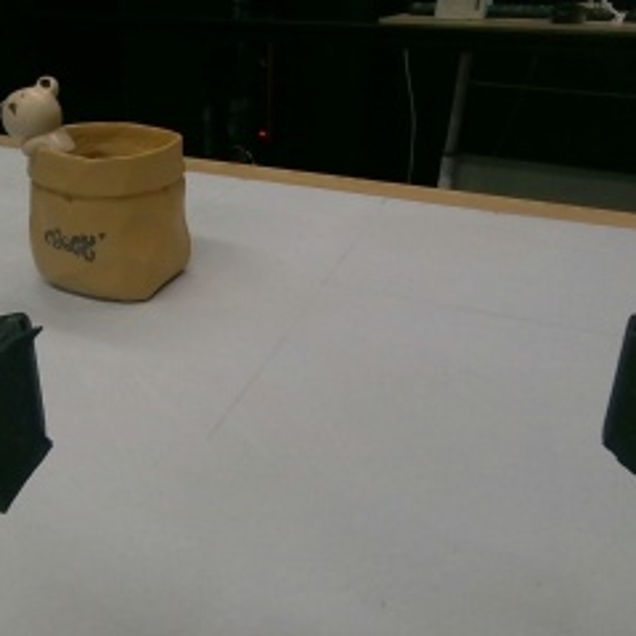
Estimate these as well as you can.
Q1. How wide is the small tan sack-shaped pot at <109, 231> from the gripper's point of view? No need to be exact.
A1. Around 8 centimeters across.

Q2. What distance is the small tan sack-shaped pot at <109, 231> from the camera at? No need to be exact.
A2. The small tan sack-shaped pot at <109, 231> sits about 28 centimeters away.

